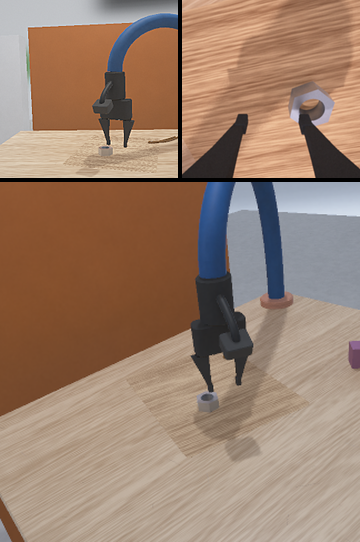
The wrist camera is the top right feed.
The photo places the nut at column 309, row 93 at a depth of 142 mm.
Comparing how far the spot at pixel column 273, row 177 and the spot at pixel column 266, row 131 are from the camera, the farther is the spot at pixel column 273, row 177.
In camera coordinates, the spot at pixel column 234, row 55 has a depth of 149 mm.
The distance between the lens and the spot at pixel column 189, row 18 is 136 mm.
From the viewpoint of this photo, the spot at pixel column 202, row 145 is 195 mm away.
